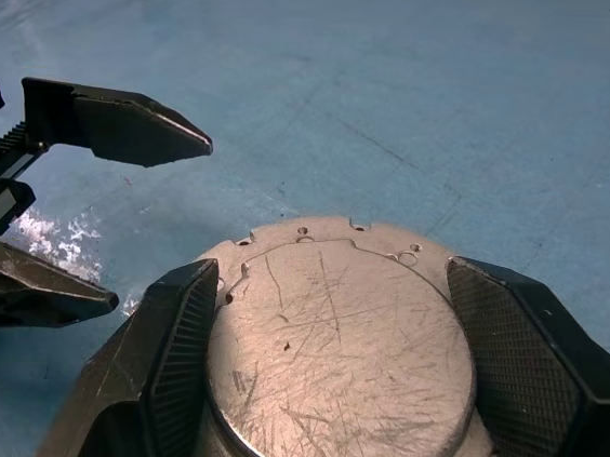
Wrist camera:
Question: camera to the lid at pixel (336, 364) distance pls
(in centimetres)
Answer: Maybe 8.8 centimetres.

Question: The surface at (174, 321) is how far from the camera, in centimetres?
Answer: 7.4 centimetres from the camera.

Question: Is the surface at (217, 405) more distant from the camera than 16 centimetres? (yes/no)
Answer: no

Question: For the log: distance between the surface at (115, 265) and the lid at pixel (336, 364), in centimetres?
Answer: roughly 12.6 centimetres

